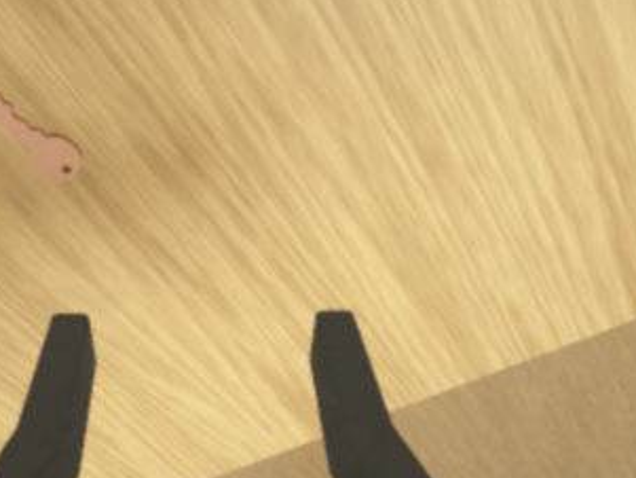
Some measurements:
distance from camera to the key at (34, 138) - 22.8 cm
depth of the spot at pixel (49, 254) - 26.6 cm
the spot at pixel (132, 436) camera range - 35.0 cm
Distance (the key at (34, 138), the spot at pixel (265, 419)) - 19.9 cm
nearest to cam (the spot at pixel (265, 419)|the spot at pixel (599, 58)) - The spot at pixel (599, 58)
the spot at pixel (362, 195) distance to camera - 27.1 cm
